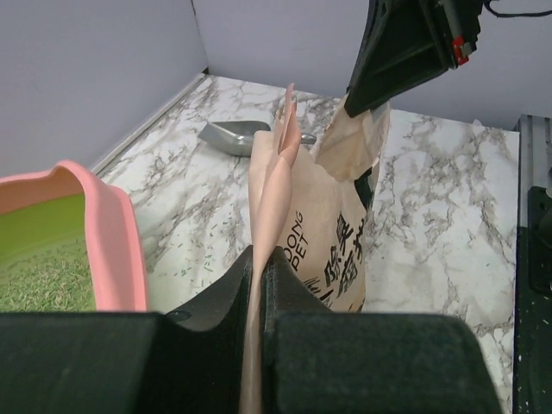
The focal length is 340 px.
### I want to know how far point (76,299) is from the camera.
Along the camera's viewing axis, point (76,299) is 466 mm out.

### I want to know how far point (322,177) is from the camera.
Along the camera's viewing axis, point (322,177) is 194 mm out.

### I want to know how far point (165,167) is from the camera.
Along the camera's viewing axis, point (165,167) is 644 mm out.

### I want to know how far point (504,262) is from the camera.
Along the camera's viewing axis, point (504,262) is 468 mm out.

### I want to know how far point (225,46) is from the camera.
Along the camera's viewing axis, point (225,46) is 841 mm out.

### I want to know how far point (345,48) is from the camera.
Along the camera's viewing axis, point (345,48) is 715 mm out.

